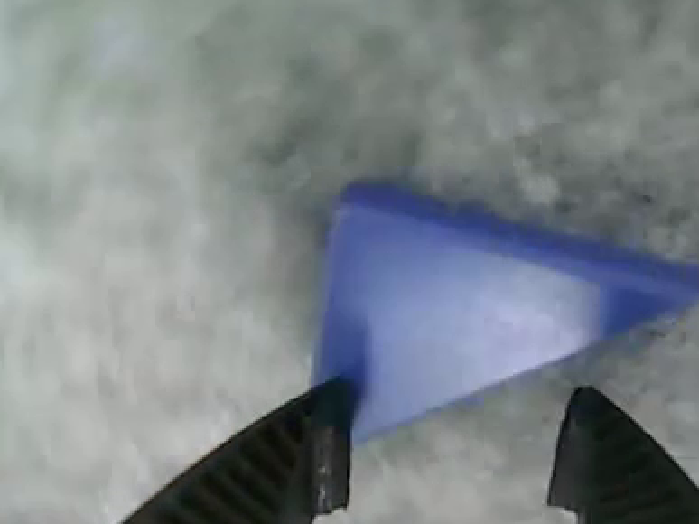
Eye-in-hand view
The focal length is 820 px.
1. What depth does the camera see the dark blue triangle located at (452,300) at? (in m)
0.110
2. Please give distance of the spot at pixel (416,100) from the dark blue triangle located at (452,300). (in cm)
2.7
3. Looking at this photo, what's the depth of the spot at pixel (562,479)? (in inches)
4.5
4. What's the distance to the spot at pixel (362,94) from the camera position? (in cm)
10.7
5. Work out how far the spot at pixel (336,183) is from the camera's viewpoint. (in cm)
11.4
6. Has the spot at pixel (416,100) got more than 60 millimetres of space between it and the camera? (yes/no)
Yes.
